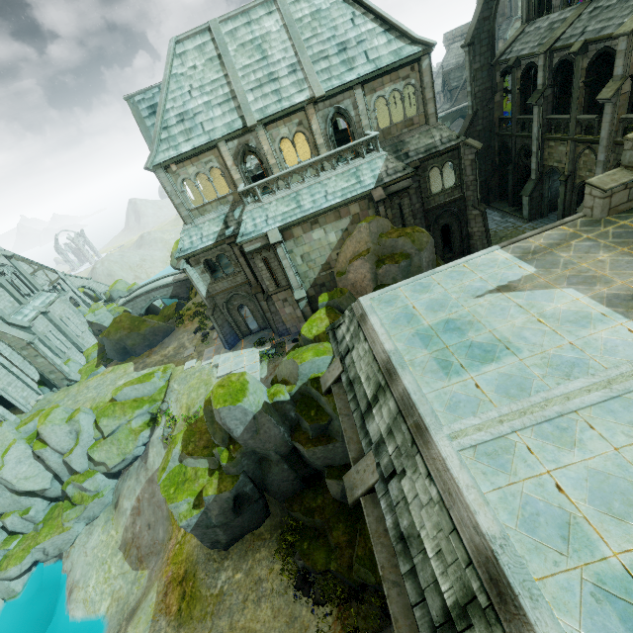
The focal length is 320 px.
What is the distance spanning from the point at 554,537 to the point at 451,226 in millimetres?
24008

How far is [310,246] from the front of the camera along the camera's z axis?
21188mm

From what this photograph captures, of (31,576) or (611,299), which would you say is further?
(31,576)

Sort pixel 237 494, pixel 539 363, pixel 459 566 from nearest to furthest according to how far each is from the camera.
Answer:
pixel 459 566
pixel 539 363
pixel 237 494

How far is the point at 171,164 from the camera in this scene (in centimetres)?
2028

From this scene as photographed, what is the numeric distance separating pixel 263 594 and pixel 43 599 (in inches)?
909

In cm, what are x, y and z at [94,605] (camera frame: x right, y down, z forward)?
(-1501, 1955, 2139)

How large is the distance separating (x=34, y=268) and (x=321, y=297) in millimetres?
45386

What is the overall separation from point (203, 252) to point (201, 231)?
4.68 feet

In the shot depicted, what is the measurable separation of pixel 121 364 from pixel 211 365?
12962 mm

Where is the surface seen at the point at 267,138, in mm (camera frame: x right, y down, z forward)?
(-3130, -11350, 20234)

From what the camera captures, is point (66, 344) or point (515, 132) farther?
point (66, 344)

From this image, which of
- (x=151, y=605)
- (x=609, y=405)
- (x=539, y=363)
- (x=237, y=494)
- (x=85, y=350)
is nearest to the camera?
(x=609, y=405)

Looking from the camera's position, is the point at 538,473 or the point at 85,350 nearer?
the point at 538,473

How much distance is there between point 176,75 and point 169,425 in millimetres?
23650

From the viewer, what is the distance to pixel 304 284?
74.1ft

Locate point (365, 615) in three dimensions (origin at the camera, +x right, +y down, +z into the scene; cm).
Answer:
(205, 1255, 1327)

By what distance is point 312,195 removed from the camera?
19.8 metres

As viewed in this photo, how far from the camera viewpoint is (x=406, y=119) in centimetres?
2088

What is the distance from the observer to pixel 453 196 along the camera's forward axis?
2305 centimetres

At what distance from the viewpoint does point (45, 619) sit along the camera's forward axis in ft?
79.7

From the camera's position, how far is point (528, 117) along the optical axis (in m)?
25.1

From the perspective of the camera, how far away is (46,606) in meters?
24.7
